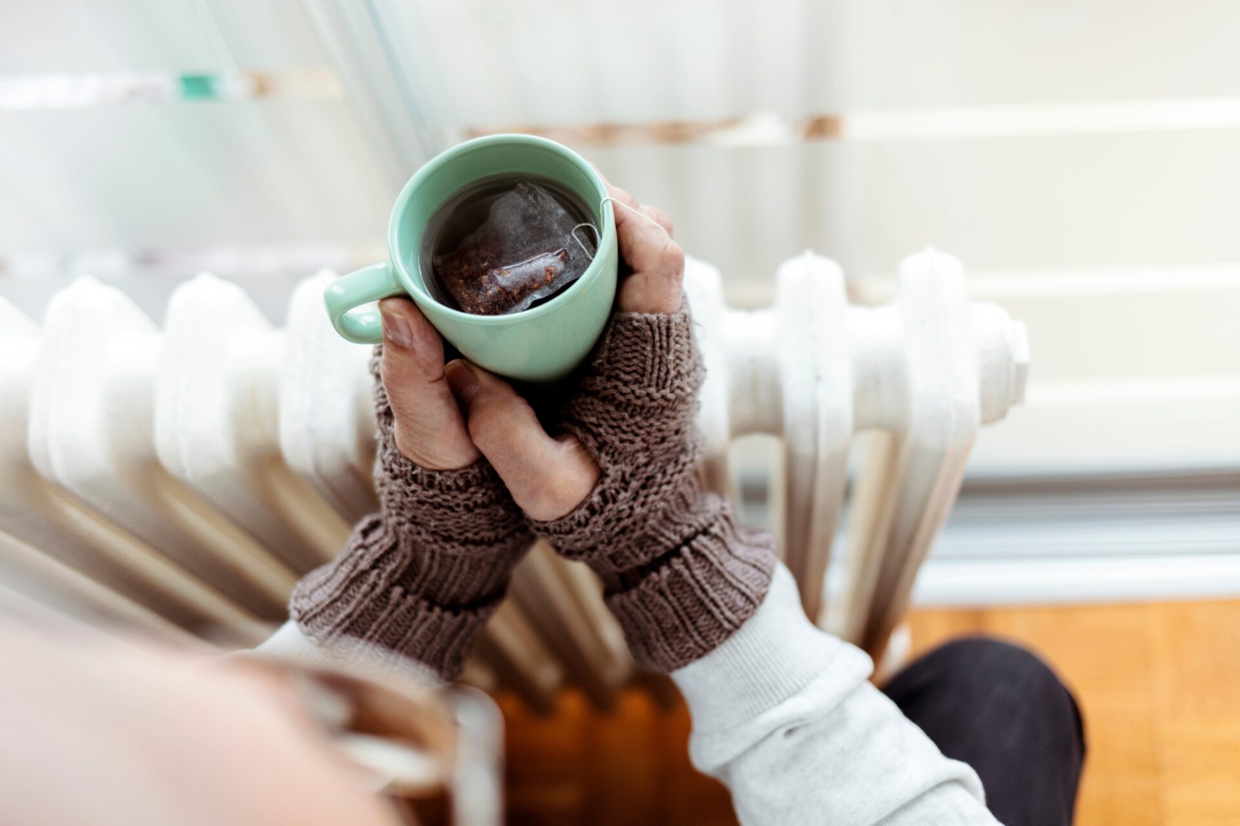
**Question:** Estimate the true distance between the point at (272,33) and the knitted fingerless glove at pixel (657,498).
**Answer:** 42cm

**Question:** Is the distance from the camera to the knitted fingerless glove at pixel (657,498) smaller than the distance from the camera to the mint green mug at pixel (473,333)?
**Answer:** No

**Question:** Is the point at (612,72) in excess of 30cm from the lens?
**Answer:** Yes

**Question:** how far is the tea bag at pixel (517,254) from the point at (612,72) in real life
**Answer:** 33cm

**Question:** How much farther than the point at (579,397) is the point at (272,33) from the camera?
**Answer:** 21cm

